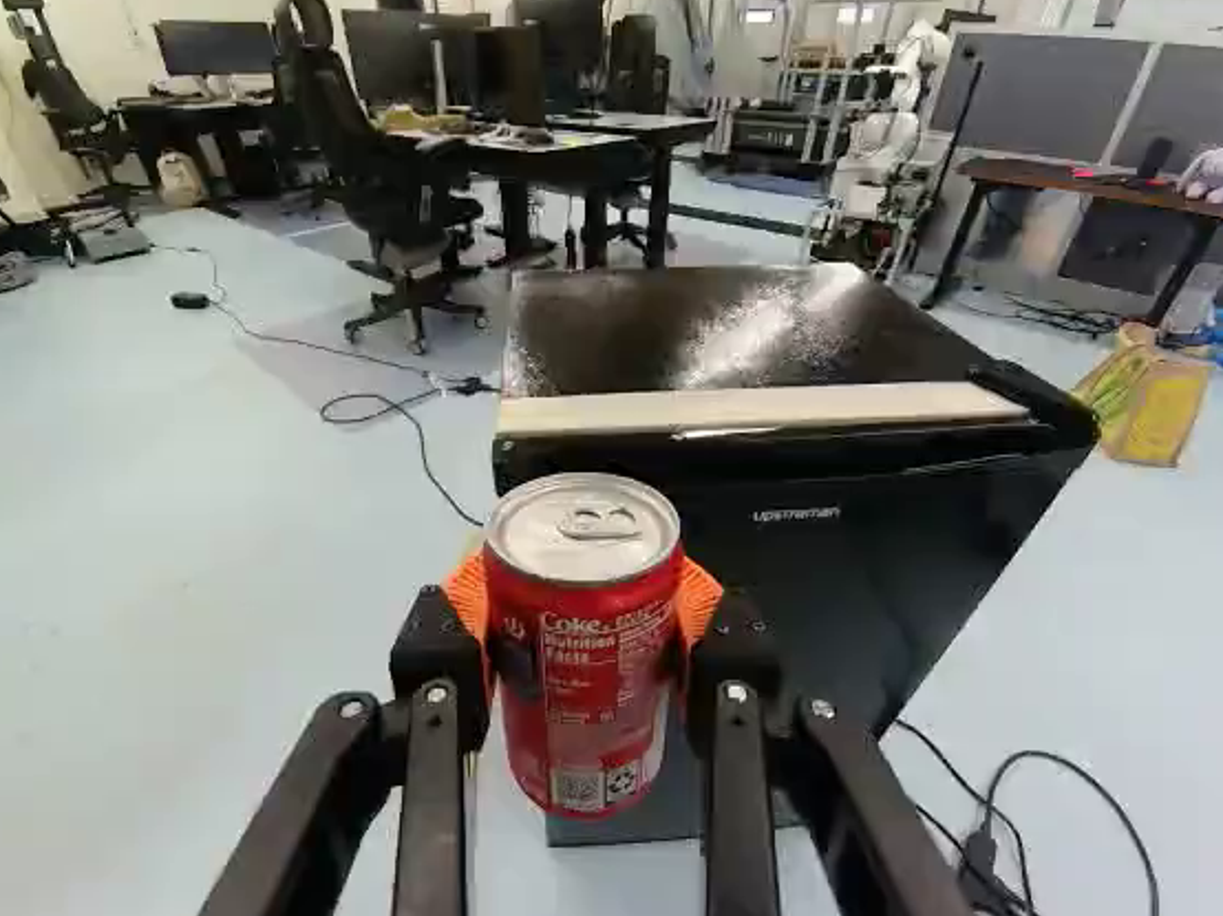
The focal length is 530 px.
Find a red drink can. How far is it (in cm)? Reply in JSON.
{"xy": [586, 557], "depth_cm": 14.1}
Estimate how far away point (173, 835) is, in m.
0.875
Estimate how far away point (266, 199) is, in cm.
481.0
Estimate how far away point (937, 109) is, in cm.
274.0
